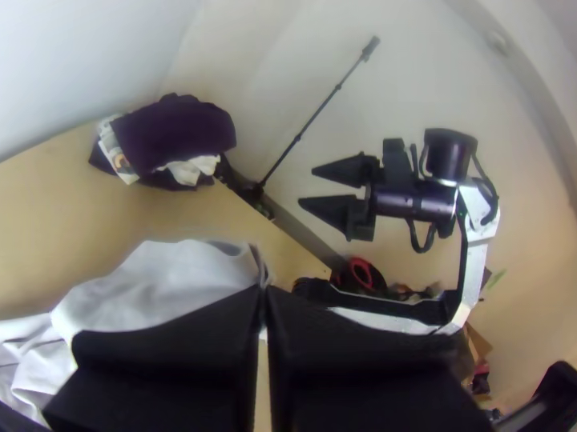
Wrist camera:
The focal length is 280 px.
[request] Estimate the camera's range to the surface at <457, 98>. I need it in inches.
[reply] 50.7 in
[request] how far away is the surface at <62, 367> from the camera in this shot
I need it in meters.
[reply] 0.239 m
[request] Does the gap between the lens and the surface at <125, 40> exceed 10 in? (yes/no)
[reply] yes
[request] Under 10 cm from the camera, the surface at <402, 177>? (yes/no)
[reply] no
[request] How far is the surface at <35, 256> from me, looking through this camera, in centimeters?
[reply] 30.3 cm
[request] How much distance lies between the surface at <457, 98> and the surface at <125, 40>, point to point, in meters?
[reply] 1.625 m
